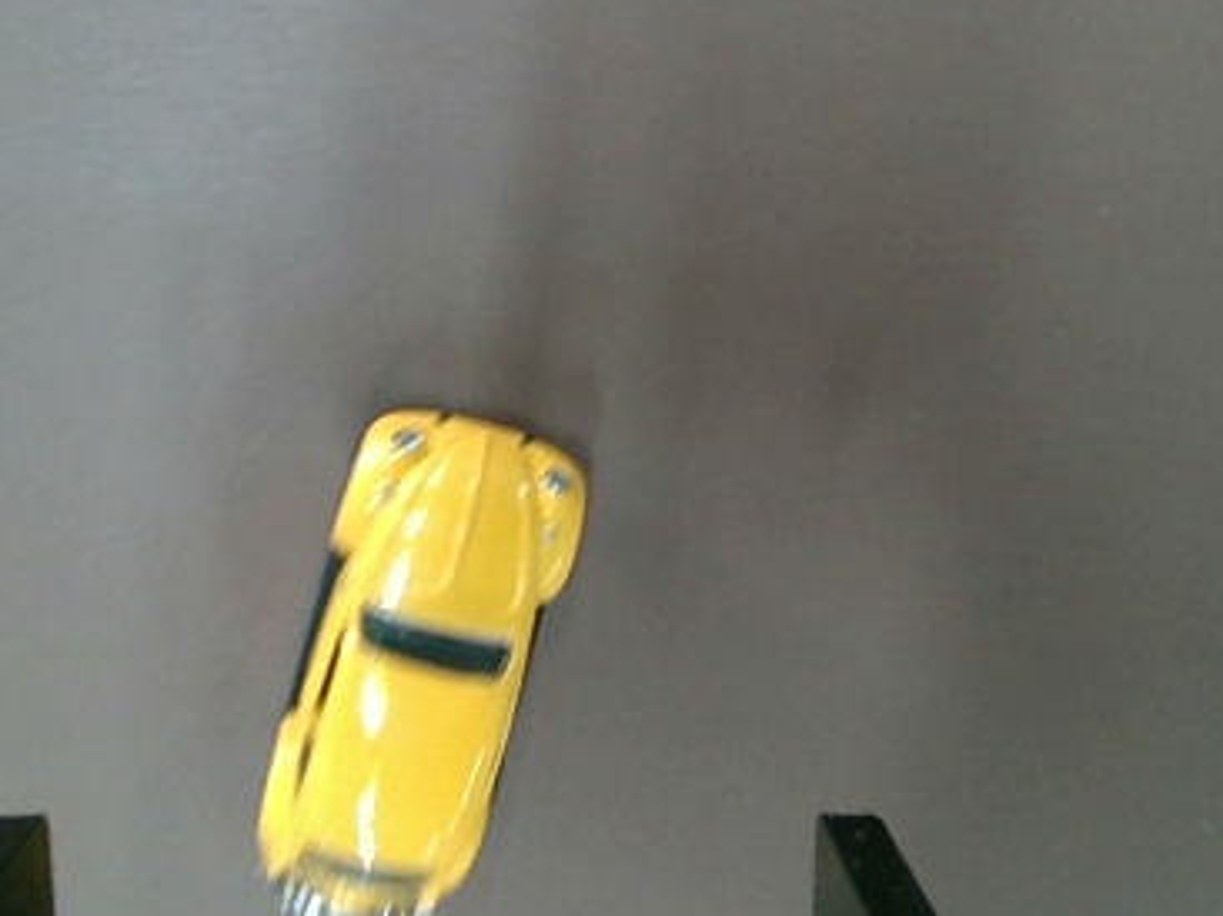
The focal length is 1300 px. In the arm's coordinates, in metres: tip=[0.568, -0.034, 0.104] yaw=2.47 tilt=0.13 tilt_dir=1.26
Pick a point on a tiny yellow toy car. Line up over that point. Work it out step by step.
Tiny yellow toy car: pixel (459, 513)
Spot straight below the gripper: (442, 591)
Gap right in the picture ≈ 0.004 m
Gap up in the picture ≈ 0.015 m
Picture right, in the arm's axes = (cos(yaw), sin(yaw)) = (cos(2.47), sin(2.47)) = (-0.783, 0.622)
Picture up, in the arm's axes = (-sin(yaw), cos(yaw)) = (-0.622, -0.783)
Move = gap right * picture right + gap up * picture up = 0.004 * (-0.783, 0.622) + 0.015 * (-0.622, -0.783) = (-0.012, -0.009) m
Target = tip + move = (0.568, -0.034) + (-0.012, -0.009) = (0.556, -0.043) m
Distance to move = sqrt((-0.012)^2 + (-0.009)^2) = 0.015 m
Lined up before moving (within 0.02 m)? 0.015 < 0.02, so yes
